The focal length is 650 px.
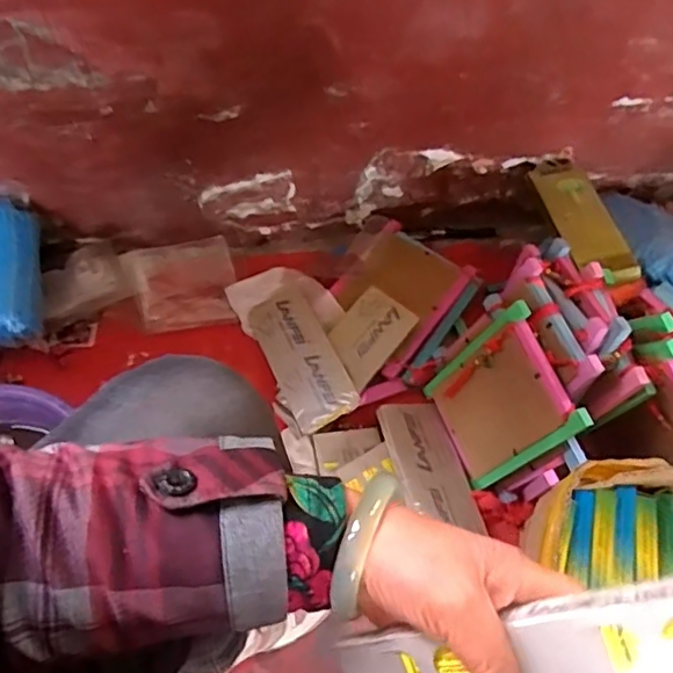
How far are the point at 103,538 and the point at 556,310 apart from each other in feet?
1.800

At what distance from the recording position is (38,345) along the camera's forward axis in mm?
909

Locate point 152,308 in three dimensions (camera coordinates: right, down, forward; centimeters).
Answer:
(-26.7, -4.1, 94.1)

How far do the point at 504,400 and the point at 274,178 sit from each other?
443 mm

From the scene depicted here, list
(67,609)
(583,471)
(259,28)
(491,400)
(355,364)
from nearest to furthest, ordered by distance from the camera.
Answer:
(67,609)
(583,471)
(259,28)
(491,400)
(355,364)

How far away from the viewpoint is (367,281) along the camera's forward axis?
95.6cm

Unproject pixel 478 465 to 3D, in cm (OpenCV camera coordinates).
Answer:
(17.5, 15.9, 79.7)

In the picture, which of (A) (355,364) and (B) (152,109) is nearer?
(B) (152,109)

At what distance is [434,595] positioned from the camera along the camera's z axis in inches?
11.23

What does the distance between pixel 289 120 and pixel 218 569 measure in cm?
64.0

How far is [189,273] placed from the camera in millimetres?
970

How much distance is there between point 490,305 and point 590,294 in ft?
0.366

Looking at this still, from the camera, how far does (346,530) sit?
317mm

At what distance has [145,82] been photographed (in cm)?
75.9

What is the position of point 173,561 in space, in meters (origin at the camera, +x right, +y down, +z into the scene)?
(-0.077, 0.106, 0.307)

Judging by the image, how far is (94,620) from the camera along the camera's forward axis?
0.303 meters

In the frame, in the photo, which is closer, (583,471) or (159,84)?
(583,471)

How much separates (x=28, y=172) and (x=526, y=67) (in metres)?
0.661

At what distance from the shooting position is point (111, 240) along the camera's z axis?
101.0 cm

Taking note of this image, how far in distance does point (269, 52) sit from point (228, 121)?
12.2cm

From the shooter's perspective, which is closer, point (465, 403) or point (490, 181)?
point (465, 403)

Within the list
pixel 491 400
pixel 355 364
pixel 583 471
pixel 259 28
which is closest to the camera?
pixel 583 471

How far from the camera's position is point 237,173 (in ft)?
2.962
